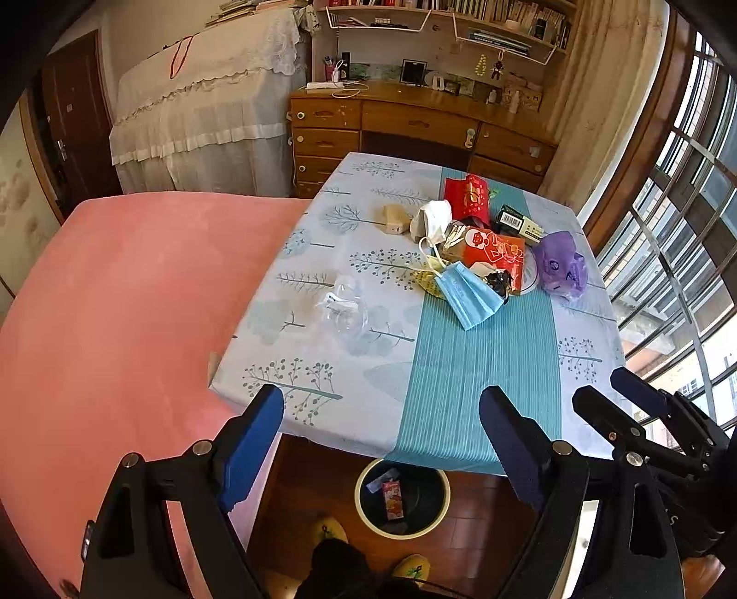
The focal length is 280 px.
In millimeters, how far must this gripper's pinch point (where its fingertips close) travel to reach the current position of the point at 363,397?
207

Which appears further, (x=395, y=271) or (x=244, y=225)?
(x=244, y=225)

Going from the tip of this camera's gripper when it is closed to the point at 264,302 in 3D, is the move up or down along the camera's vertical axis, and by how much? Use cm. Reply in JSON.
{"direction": "up", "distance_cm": 5.4}

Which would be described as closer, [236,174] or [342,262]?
[342,262]

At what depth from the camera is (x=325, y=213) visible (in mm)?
510

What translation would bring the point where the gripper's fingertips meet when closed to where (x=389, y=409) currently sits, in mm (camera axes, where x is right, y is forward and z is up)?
(11, 191, -74)

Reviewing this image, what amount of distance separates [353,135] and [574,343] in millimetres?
1163

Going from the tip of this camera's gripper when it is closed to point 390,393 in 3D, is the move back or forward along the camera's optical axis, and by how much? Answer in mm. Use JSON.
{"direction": "forward", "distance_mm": 201}

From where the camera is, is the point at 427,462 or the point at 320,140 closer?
the point at 427,462

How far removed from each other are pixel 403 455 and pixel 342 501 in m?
0.63

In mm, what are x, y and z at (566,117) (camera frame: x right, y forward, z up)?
(734, 730, 790)

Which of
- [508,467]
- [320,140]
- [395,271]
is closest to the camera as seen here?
[508,467]

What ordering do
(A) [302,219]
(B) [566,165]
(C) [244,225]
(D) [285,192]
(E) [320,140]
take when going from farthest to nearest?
1. (D) [285,192]
2. (E) [320,140]
3. (B) [566,165]
4. (C) [244,225]
5. (A) [302,219]

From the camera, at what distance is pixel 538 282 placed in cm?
45.6

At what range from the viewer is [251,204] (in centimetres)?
72.4

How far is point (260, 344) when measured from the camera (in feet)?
1.16

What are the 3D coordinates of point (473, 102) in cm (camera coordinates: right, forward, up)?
(44.7, 103.2, 104.0)

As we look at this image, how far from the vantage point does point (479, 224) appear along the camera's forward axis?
19.81 inches

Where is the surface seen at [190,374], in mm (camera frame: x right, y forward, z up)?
(-362, 443, -111)

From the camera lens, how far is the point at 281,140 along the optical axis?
1.14 m

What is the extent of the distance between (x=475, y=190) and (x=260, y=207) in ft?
1.91

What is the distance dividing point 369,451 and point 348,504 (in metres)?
0.61

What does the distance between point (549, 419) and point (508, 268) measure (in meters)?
0.25

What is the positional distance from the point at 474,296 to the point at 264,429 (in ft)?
1.06

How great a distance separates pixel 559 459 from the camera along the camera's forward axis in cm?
6.4

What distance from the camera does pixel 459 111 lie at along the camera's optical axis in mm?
873

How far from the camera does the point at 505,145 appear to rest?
0.93 m
